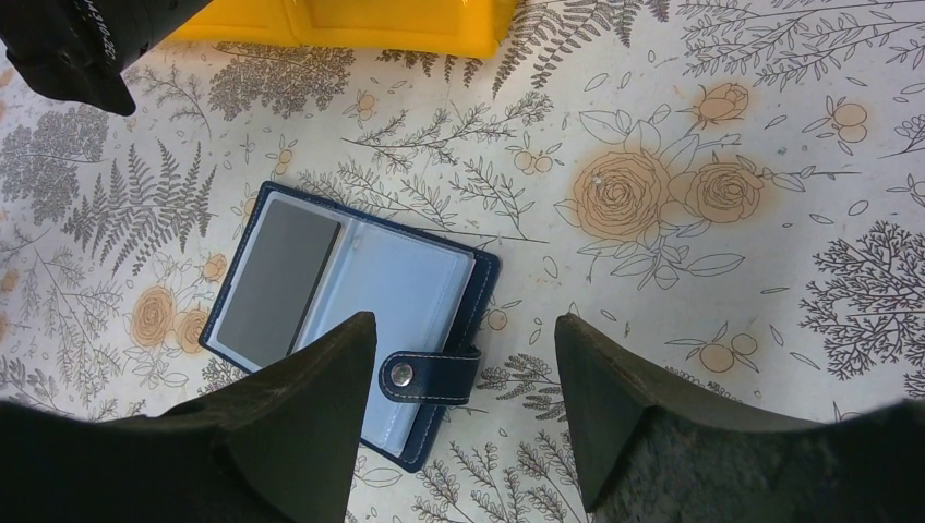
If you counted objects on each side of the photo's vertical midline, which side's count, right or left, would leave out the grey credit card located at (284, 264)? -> right
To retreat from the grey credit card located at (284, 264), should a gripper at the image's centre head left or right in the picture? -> right
